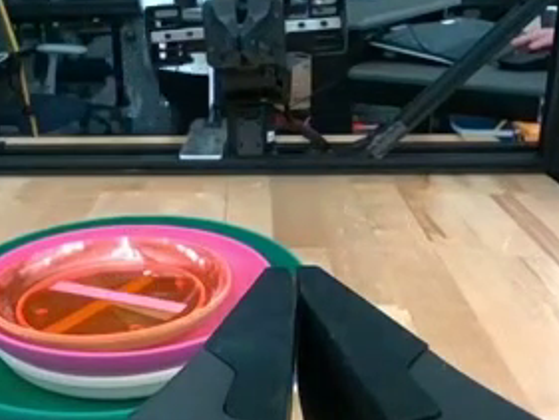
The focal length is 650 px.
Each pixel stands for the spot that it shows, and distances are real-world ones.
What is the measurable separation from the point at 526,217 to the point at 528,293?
158 mm

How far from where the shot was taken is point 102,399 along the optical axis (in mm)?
336

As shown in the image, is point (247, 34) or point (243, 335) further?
point (247, 34)

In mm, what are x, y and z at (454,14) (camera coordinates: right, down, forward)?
(385, -434, 1441)

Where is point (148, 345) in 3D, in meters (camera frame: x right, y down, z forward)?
(-0.071, 0.072, 0.345)

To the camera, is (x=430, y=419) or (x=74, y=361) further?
(x=74, y=361)

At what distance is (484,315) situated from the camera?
47.5 cm

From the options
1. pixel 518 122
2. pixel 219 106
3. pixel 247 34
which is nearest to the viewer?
pixel 247 34

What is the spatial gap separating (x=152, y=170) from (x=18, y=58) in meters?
1.713

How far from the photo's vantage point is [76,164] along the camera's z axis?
0.743 metres

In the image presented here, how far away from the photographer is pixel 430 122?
948mm

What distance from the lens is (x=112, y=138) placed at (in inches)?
32.86

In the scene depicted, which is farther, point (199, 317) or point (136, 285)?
point (136, 285)

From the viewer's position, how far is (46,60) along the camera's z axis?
10.151 ft

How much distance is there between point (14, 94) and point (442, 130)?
6.155ft

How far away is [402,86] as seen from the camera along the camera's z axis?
3.296 feet

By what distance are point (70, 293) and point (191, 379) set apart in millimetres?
376

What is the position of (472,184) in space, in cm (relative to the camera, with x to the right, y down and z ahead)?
(21.3, -3.0, 73.4)

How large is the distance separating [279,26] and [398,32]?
67.6cm

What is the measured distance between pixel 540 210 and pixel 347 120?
0.470 metres

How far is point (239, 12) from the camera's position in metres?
0.557

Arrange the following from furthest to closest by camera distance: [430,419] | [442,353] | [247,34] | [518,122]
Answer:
[518,122], [247,34], [442,353], [430,419]

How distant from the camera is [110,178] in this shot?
2.387 ft
